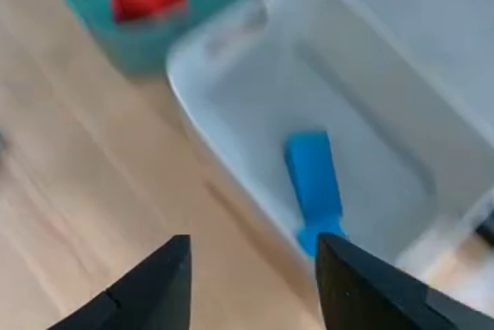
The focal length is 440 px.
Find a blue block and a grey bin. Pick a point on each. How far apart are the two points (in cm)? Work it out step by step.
Blue block: at (315, 182), depth: about 32.5 cm
Grey bin: at (413, 134), depth: about 33.0 cm
Difference across the image: about 8.3 cm
Depth difference = 33.0 - 32.5 = 0.5 cm
Total distance = sqrt(difference across the image^2 + depth difference^2) = sqrt(8.3^2 + 0.5^2) = 8.3 cm
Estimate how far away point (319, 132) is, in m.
0.33
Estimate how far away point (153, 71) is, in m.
0.36
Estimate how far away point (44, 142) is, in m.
0.34
